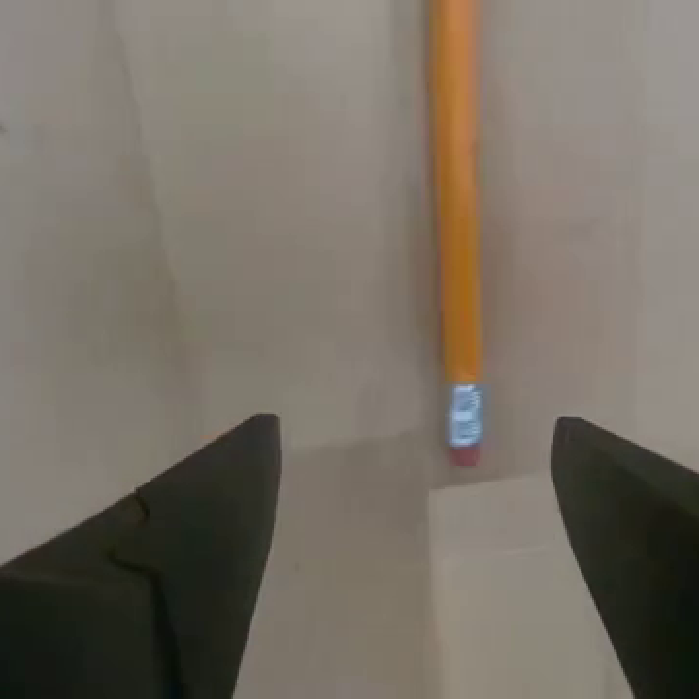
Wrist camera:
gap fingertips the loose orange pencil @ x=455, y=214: 0.045 meters
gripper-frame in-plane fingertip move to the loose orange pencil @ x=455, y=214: right by 0.006 meters / up by 0.038 meters
